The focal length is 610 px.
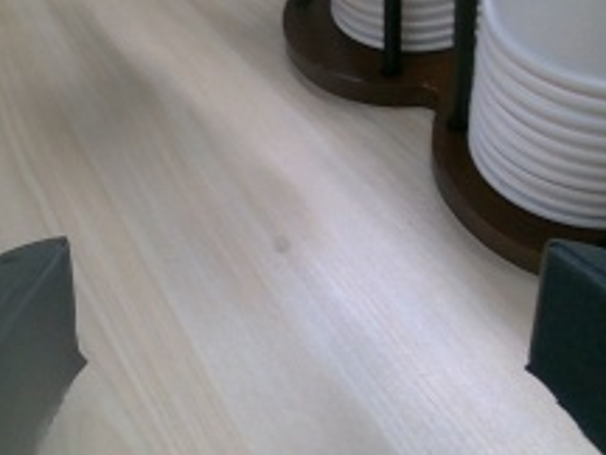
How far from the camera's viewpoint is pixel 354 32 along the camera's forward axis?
0.804ft

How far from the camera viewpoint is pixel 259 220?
0.707 feet

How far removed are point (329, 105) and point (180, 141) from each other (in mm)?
62

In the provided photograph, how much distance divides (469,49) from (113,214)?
137mm

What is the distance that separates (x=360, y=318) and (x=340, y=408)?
0.03 meters

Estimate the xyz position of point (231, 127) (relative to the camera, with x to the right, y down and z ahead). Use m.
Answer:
(-0.029, -0.040, 0.246)

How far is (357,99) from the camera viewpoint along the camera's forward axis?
242 millimetres

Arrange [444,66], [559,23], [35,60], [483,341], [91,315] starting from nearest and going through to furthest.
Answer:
[559,23]
[483,341]
[91,315]
[444,66]
[35,60]

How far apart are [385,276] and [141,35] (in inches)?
7.24

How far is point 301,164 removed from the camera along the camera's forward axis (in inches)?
9.01

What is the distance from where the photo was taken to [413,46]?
23.6 cm

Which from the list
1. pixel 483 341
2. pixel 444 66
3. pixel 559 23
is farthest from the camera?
pixel 444 66

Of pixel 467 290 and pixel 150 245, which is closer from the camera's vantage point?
pixel 467 290

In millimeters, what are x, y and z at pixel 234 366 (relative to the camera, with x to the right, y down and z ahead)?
(-21, 42, 183)

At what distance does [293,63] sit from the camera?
25.9 cm

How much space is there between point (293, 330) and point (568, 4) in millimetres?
112

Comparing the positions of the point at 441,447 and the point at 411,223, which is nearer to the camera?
the point at 441,447

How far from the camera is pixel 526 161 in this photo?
0.575 ft

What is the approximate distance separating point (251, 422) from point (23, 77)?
215mm

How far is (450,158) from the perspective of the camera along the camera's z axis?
20.6 centimetres

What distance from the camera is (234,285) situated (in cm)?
20.1

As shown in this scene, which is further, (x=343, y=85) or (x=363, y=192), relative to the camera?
(x=343, y=85)

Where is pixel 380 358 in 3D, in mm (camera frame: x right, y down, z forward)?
(22, 38, 179)
